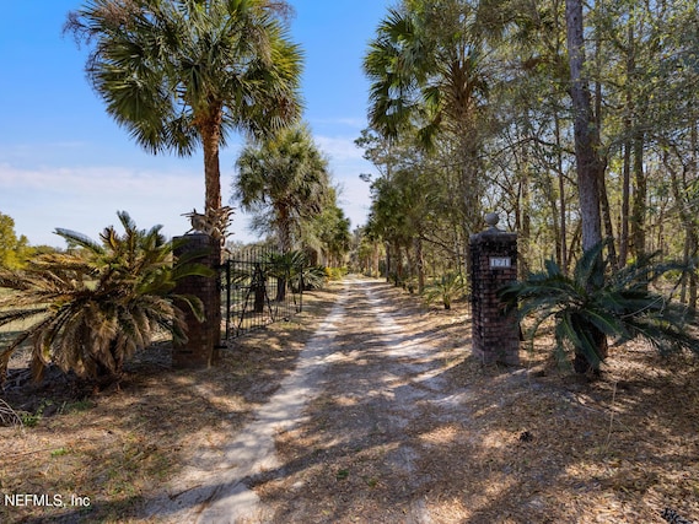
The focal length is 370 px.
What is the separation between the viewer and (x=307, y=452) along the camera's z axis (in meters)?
3.48

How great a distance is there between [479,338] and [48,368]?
6.31 metres

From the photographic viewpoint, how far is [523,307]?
4.60m

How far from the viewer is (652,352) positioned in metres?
5.52

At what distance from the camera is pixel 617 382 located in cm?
438

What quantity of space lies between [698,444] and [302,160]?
15.1m

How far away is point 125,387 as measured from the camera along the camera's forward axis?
4674 millimetres

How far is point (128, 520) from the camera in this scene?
2483 mm

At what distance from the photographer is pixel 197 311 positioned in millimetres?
5246

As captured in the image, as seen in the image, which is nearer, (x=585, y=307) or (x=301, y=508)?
(x=301, y=508)

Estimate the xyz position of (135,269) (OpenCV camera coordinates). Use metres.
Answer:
(-2.68, 0.10, 4.60)

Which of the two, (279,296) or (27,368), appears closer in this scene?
(27,368)

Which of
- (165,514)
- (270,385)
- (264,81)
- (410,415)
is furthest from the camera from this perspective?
(264,81)

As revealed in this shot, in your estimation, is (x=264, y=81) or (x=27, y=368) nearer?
(x=27, y=368)

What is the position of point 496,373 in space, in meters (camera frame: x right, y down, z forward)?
(2.13, 1.62, 5.31)

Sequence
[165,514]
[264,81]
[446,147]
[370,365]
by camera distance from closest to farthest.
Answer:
[165,514] → [370,365] → [264,81] → [446,147]

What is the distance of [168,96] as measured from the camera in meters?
7.51

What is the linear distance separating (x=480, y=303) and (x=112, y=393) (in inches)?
205

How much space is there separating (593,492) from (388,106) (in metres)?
9.42

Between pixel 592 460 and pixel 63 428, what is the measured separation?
4.76 meters

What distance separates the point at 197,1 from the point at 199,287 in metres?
5.54

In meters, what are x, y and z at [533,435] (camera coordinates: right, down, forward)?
(1.74, 1.64, 3.47)

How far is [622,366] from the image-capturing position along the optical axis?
16.4ft
